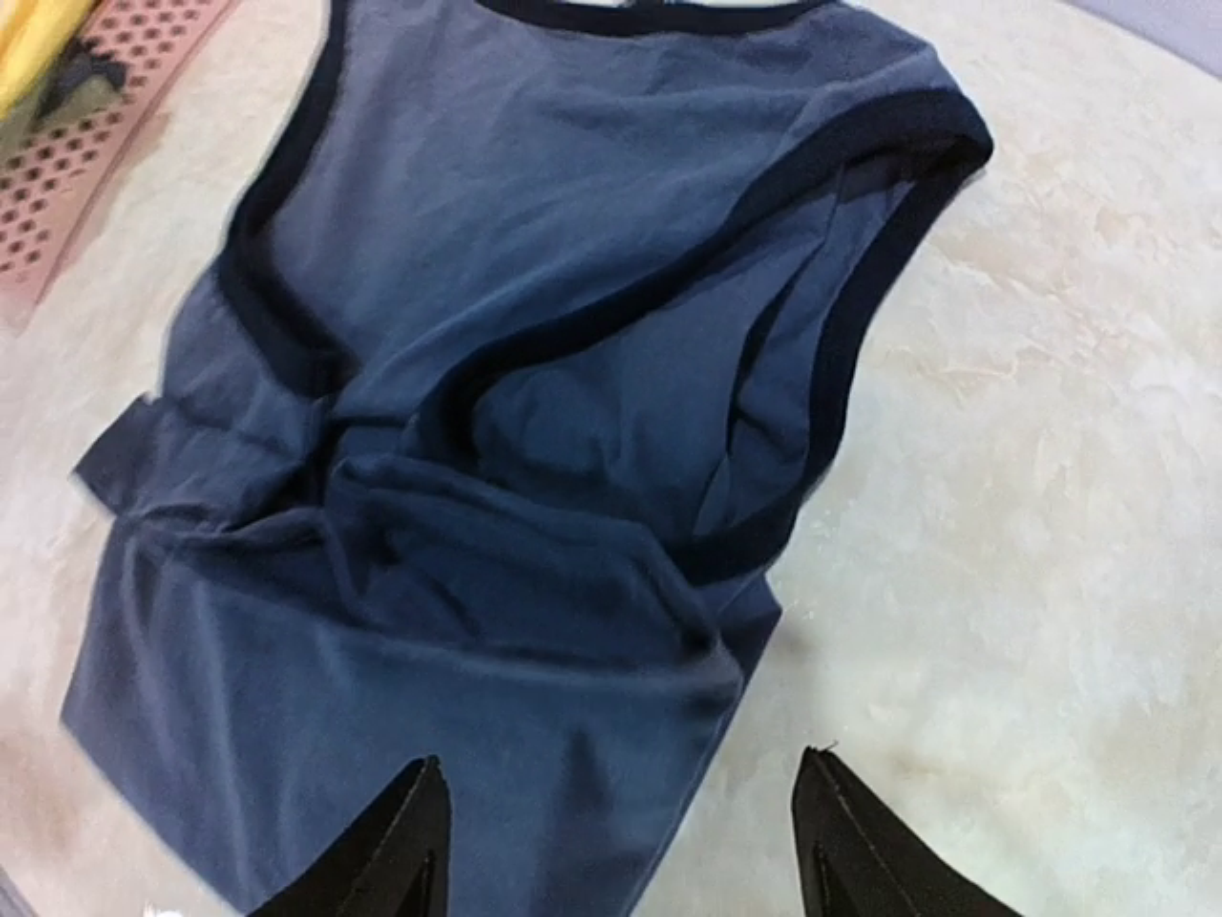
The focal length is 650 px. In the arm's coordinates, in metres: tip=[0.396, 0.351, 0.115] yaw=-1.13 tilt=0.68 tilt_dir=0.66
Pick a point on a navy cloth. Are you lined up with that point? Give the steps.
Navy cloth: pixel (482, 447)
Spot straight below the gripper: (679, 702)
Error right in the picture ≈ -0.059 m
Error up in the picture ≈ 0.081 m
Picture right, in the arm's axes = (cos(yaw), sin(yaw)) = (cos(-1.13), sin(-1.13)) = (0.427, -0.904)
Picture up, in the arm's axes = (-sin(yaw), cos(yaw)) = (0.904, 0.427)
Move = error right × picture right + error up × picture up = -0.059 × (0.427, -0.904) + 0.081 × (0.904, 0.427) = (0.048, 0.088) m
New position = tip + move = (0.396, 0.351) + (0.048, 0.088) = (0.444, 0.439) m
Length of the move = √(0.048² + 0.088²) = 0.100 m
Lined up (within 0.02 m)? 0.100 ≥ 0.02, so no
